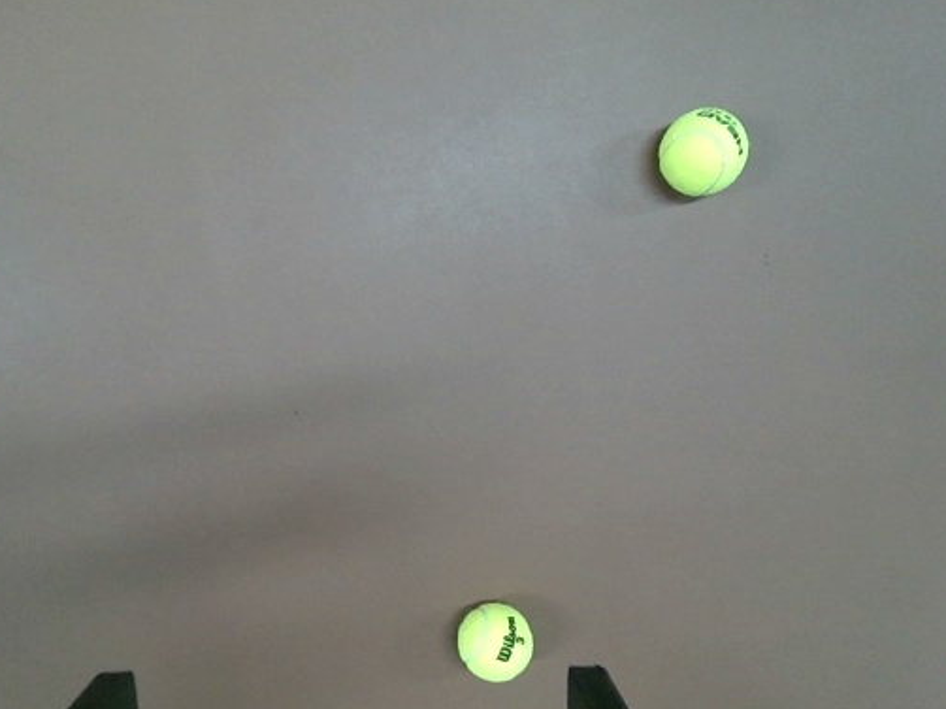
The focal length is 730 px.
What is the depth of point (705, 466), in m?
0.67
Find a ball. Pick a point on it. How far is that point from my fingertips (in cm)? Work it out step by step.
Where the fingertips would meet: pixel (354, 679), depth ≈ 16.4 cm
Ball: pixel (705, 146), depth ≈ 55.6 cm
Forward = object depth − fingertip depth = 55.6 − 16.4 = 39.2 cm
Right of the fingertips ≈ 24.4 cm
Down from the fingertips ≈ -26.5 cm
Total distance = √(forward² + right² + down²) = √(39.2² + 24.4² + (-26.5)²) = 53.2 cm
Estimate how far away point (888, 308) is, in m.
0.64
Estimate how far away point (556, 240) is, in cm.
62.3
